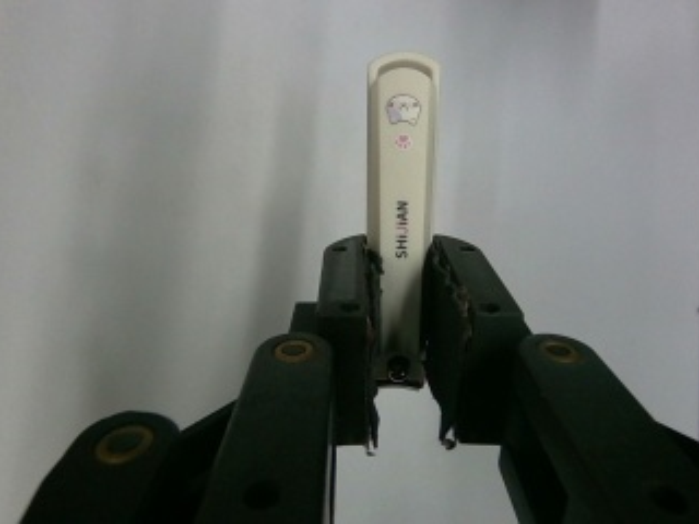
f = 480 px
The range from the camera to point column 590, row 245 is 20.5cm.
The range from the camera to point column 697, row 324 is 20.4cm.
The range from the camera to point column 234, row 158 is 20.2cm.
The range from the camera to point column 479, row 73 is 21.2cm.
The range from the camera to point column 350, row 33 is 21.1cm.
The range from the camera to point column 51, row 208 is 19.5cm.
